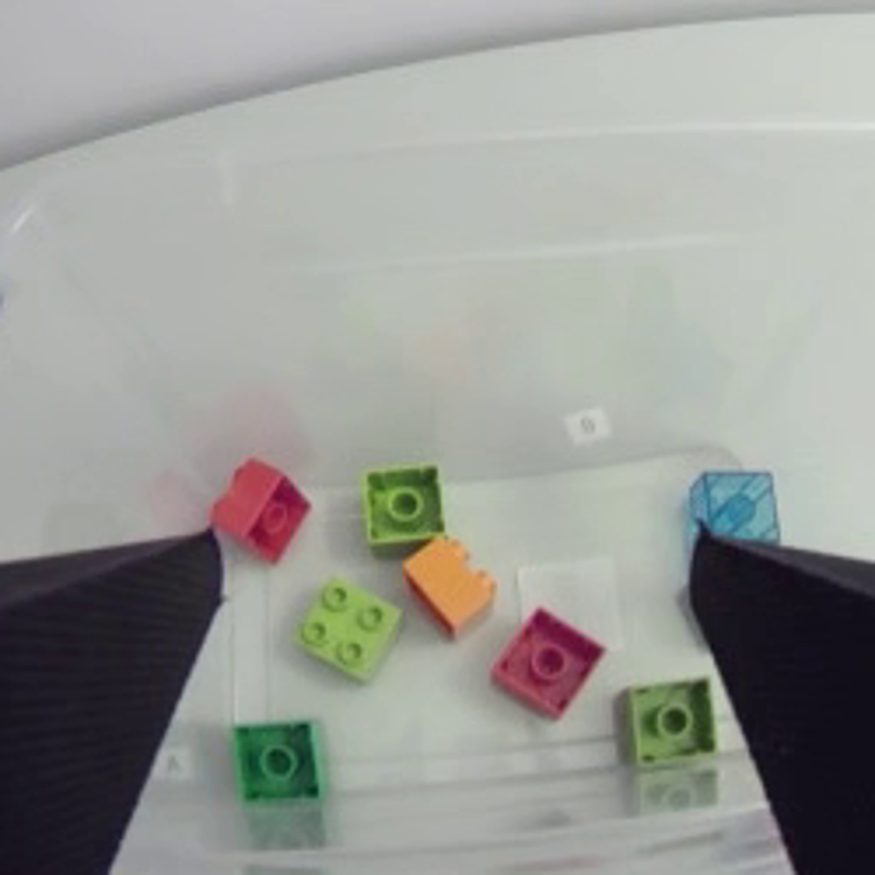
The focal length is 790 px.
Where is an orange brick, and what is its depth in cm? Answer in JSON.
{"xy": [453, 586], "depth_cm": 28.6}
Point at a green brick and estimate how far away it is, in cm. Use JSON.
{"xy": [351, 628], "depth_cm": 28.9}
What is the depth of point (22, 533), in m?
0.181
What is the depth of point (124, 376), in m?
0.254
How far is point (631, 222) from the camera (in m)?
0.230
